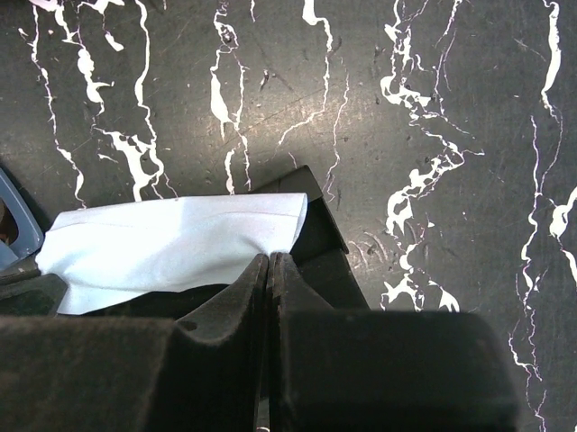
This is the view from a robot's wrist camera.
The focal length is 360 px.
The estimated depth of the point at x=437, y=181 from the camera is 21.6 centimetres.
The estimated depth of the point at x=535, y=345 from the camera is 24.0 centimetres.
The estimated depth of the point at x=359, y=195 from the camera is 21.5 centimetres.
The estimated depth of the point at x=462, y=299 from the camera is 23.1 centimetres.
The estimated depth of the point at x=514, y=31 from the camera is 20.3 centimetres.
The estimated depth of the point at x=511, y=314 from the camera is 23.5 centimetres.
